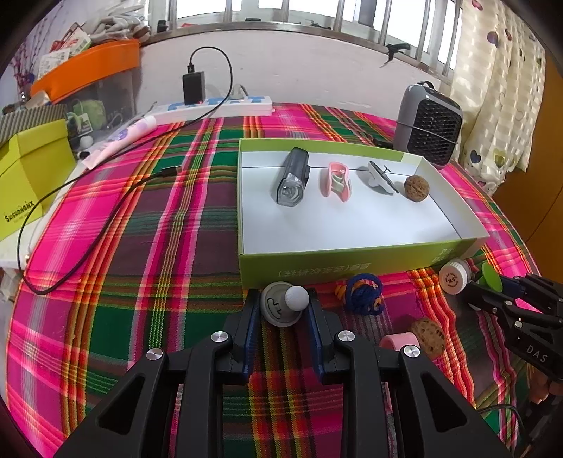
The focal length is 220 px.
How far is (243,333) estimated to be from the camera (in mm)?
79

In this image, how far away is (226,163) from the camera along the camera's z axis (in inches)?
8.99

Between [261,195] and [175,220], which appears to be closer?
[175,220]

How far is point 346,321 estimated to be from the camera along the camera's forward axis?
0.413ft

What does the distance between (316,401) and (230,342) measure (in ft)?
0.21

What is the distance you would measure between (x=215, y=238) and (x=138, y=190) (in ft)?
0.40

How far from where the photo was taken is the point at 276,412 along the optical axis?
0.09 m

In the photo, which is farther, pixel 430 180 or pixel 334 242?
pixel 430 180

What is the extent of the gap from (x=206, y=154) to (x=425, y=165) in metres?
0.29

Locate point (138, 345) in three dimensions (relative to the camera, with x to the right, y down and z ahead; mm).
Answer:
(-89, 65, 101)

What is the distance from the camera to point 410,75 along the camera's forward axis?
16.73 inches

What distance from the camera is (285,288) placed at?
118mm

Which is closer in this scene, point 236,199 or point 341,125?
point 236,199

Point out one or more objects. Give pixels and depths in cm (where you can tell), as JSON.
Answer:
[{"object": "white knob", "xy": [283, 307]}, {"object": "black bike light", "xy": [292, 178], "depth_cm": 17.0}, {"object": "walnut", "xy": [416, 189], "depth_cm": 20.5}, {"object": "green-capped white jar", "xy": [491, 277]}, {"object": "green-walled box", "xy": [352, 259], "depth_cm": 12.3}, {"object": "black round gadget", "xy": [380, 174], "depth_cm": 20.3}]

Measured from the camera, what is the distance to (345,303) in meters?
0.13

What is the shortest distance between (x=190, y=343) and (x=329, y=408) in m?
0.09

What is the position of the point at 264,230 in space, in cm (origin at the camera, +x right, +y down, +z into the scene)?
(-1.3, -0.7, 16.7)

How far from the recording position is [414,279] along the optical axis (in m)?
0.15
